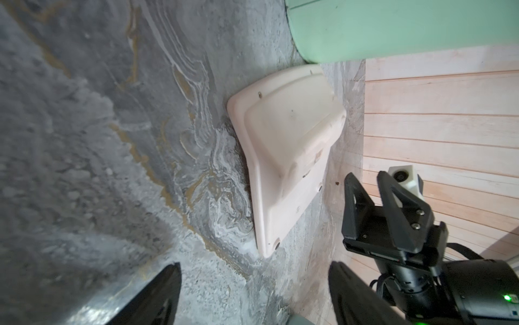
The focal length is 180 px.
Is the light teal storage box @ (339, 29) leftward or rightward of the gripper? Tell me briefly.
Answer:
Right.
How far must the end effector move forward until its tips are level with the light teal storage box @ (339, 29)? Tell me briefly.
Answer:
Something like 8.3 cm.
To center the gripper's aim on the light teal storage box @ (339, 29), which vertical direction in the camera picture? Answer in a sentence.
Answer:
It's up.
